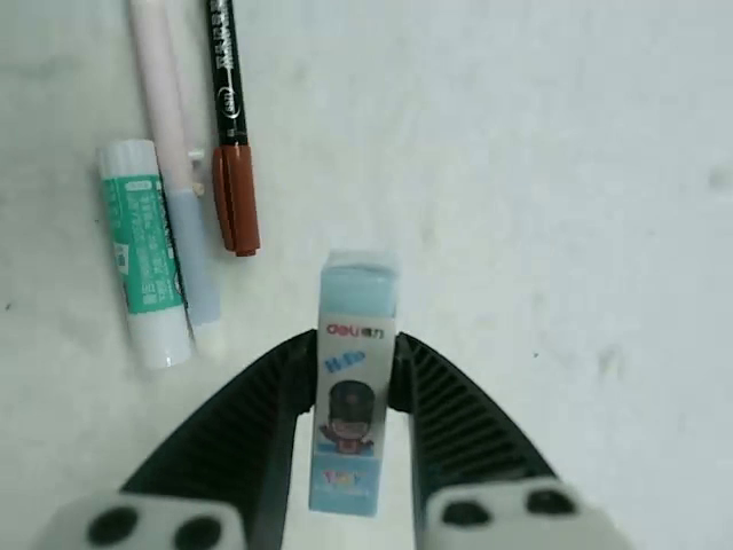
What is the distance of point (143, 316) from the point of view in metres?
0.204

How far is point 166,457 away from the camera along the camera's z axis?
89 millimetres

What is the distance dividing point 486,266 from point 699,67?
0.148 meters

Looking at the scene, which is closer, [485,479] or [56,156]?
[485,479]

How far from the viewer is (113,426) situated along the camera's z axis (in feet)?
0.759

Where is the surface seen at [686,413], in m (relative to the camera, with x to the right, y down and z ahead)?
(0.168, 0.075, 0.281)

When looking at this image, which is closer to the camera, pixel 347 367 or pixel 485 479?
pixel 485 479

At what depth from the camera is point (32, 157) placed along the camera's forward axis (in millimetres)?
207

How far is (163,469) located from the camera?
8.7 centimetres

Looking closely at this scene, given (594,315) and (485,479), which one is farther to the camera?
(594,315)

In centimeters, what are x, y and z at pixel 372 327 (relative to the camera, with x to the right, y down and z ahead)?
(-0.1, 1.2, 12.4)

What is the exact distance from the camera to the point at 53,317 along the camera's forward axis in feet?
0.719

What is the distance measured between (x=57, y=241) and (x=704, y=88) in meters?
0.313

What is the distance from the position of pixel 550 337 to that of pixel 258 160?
0.166 meters

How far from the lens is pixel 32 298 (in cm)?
21.6

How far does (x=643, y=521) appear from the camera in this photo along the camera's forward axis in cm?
28.4

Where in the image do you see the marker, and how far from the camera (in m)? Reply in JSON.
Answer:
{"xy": [230, 126], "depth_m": 0.204}
